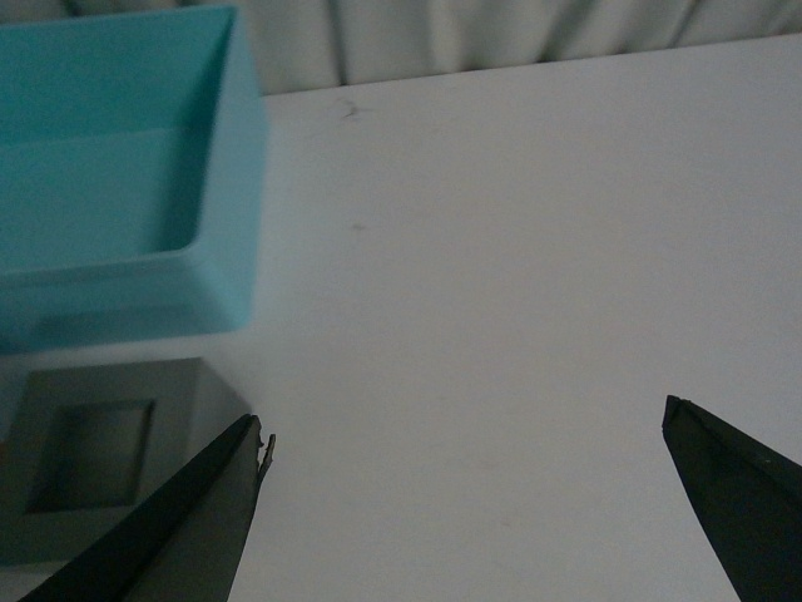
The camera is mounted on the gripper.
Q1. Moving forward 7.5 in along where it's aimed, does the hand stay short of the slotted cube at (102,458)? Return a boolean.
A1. False

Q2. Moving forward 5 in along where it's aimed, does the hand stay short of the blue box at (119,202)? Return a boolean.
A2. True

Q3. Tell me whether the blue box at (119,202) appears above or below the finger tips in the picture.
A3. Above.

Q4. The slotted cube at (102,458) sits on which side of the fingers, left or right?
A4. Left.

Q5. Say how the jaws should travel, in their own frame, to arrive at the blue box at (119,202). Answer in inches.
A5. Left 9.9 in, down 2.6 in, forward 13.3 in.

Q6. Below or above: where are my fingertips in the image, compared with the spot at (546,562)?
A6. Above.

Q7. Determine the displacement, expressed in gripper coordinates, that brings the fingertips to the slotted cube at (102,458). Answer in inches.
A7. Left 6.2 in, down 4.6 in, forward 3.9 in.

